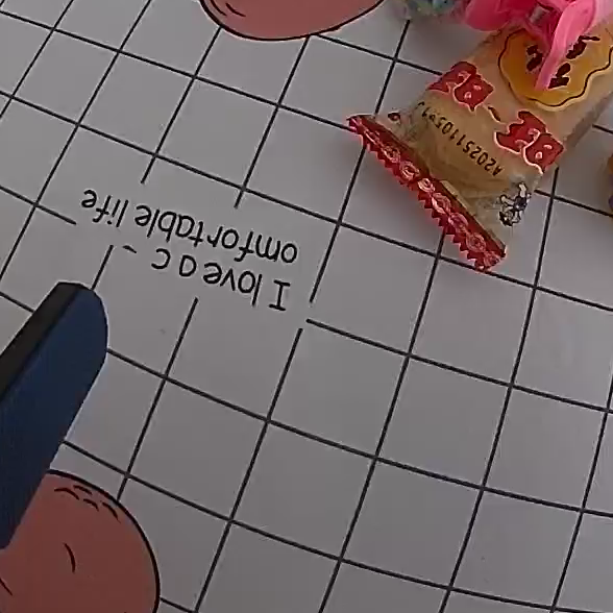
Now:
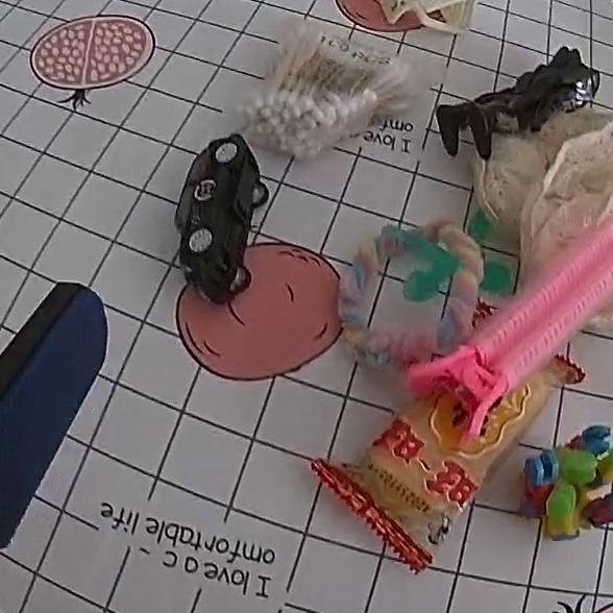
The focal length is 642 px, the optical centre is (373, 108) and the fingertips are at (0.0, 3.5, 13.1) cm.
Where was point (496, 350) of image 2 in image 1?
out of view
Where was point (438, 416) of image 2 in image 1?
[509, 60]
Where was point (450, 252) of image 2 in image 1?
out of view
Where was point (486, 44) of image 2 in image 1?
out of view
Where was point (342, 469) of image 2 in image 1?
[389, 125]
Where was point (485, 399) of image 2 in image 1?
[568, 16]
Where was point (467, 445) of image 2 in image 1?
[546, 93]
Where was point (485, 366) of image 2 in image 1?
out of view
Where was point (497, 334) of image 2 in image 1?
out of view
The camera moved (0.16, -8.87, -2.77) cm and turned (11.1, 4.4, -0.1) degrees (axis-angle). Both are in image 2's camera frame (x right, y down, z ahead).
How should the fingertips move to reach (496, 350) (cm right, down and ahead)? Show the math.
Same point in image 1: out of view, so can't triangulate
Depth by eye ≈ 20.6 cm
Right of the camera ≈ 4.2 cm
Down from the camera ≈ 8.3 cm
From the fingertips = (right, down, depth) - fingertips = (4.2, 8.3, 20.6) - (0.0, 3.5, 13.1) = (4.2, 4.8, 7.5) cm
Between the fingers? no
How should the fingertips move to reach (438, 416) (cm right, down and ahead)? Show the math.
Same point in image 1: (509, 60)
Lens distortion: too large to triangulate
Depth by eye ≈ 20.9 cm
Right of the camera ≈ 2.3 cm
Down from the camera ≈ 11.0 cm
From the fingertips = (right, down, depth) - fingertips = (2.3, 11.0, 20.9) - (0.0, 3.5, 13.1) = (2.3, 7.5, 7.8) cm
Between the fingers? no
